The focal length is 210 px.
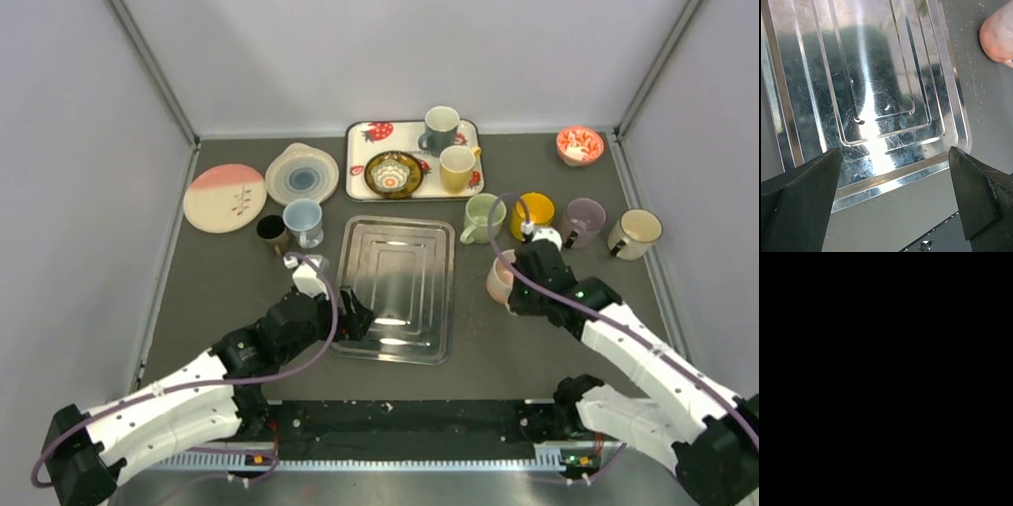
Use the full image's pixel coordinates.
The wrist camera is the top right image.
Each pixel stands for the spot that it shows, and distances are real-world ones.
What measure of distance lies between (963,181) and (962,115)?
8.80 inches

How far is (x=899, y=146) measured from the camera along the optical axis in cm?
27.1

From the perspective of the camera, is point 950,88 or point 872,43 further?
point 950,88

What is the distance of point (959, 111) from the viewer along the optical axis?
1.048 ft

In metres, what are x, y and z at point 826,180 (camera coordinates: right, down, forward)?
(-0.035, 0.031, 0.119)

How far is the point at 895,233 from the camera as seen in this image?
0.259m

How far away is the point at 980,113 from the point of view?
0.344 metres

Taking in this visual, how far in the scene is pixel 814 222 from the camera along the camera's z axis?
104 mm

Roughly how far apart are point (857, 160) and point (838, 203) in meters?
0.052

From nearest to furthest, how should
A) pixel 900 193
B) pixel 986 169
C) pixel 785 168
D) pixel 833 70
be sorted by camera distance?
pixel 986 169 → pixel 785 168 → pixel 833 70 → pixel 900 193

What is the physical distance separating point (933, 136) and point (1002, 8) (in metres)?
0.228

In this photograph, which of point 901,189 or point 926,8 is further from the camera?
point 926,8

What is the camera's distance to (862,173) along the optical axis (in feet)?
0.808

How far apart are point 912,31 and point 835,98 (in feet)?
0.506

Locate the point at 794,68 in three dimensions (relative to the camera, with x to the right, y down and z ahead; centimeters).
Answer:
(-10.0, -6.2, 22.5)

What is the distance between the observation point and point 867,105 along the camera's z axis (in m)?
0.258

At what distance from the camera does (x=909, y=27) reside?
11.68 inches

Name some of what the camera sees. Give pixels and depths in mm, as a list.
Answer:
- ribbed silver metal tray (879,79): 268 mm
